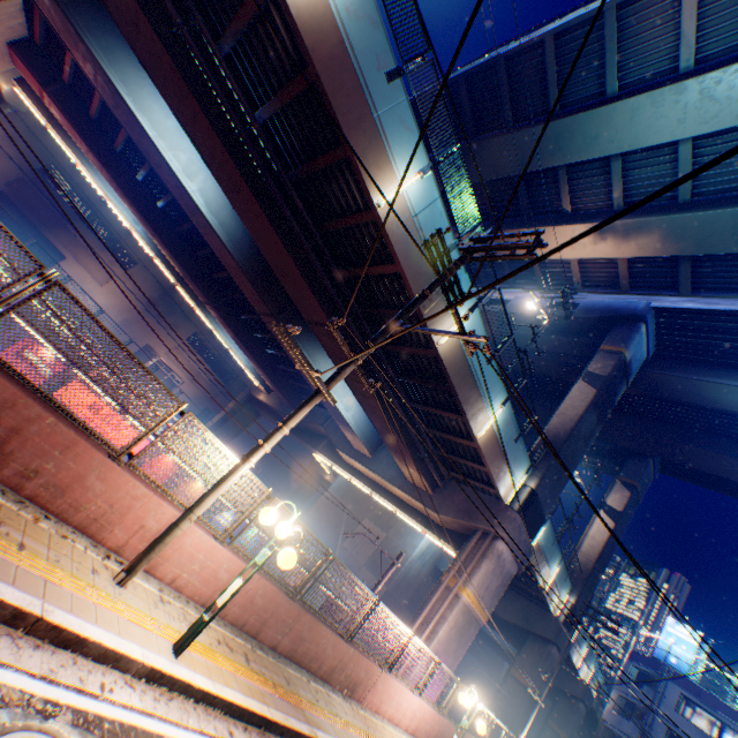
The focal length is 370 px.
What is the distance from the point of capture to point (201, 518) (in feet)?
21.4

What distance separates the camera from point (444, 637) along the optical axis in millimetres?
15711

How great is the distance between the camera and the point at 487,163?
2181 cm

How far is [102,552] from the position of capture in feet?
18.2

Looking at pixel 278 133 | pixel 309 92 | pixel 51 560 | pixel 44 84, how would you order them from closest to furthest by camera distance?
pixel 51 560 < pixel 309 92 < pixel 278 133 < pixel 44 84

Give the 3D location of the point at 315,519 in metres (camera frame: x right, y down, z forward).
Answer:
(-5.21, 14.62, 35.84)

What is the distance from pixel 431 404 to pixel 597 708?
154 ft

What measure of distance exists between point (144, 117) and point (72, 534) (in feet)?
49.9

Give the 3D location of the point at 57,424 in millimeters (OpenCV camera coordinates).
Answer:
(-4273, 766, 5055)

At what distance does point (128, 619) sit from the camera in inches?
189

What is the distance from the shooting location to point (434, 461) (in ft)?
64.7

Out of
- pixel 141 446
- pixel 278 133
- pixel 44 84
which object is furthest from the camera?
pixel 141 446

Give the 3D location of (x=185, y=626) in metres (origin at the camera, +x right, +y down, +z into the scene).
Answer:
(-2.91, 4.08, 5.85)

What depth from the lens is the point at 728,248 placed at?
1677 cm

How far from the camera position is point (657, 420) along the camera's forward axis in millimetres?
29141

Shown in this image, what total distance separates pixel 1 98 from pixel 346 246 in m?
31.4

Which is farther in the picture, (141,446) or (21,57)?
(141,446)

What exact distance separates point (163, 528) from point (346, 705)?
721cm

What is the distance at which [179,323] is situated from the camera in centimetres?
4534

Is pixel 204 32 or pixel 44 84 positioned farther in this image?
pixel 44 84

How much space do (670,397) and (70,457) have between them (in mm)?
31886

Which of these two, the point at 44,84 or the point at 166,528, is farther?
the point at 44,84

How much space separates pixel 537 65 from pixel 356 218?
15752 millimetres
